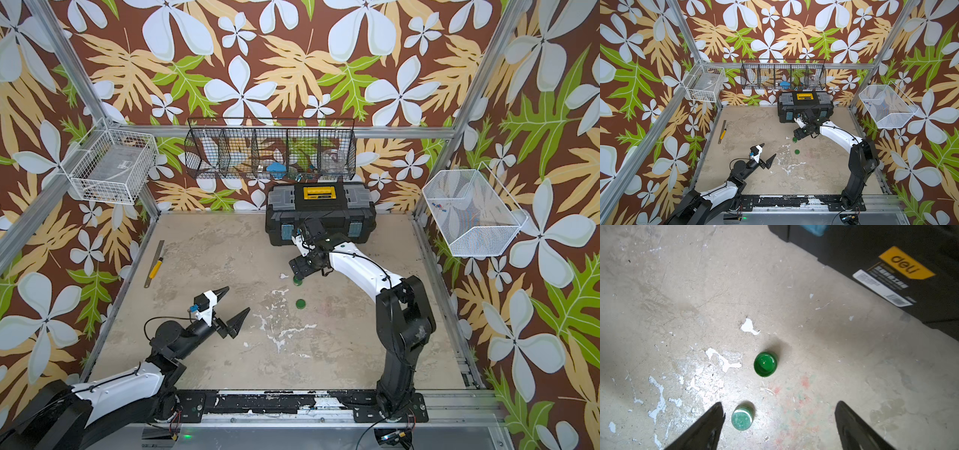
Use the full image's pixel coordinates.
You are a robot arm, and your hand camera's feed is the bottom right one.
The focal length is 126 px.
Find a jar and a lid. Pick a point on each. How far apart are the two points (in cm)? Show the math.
Jar: pixel (765, 364), depth ≈ 17.5 cm
Lid: pixel (741, 419), depth ≈ 19.2 cm
Offset in the image plane ≈ 9.0 cm
Depth offset = 19.2 - 17.5 = 1.7 cm
Straight-line distance = √(offset in the image plane² + depth offset²) = √(9.0² + 1.7²) = 9.2 cm
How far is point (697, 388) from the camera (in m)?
0.20
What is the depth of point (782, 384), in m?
0.20
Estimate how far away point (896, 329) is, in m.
0.20
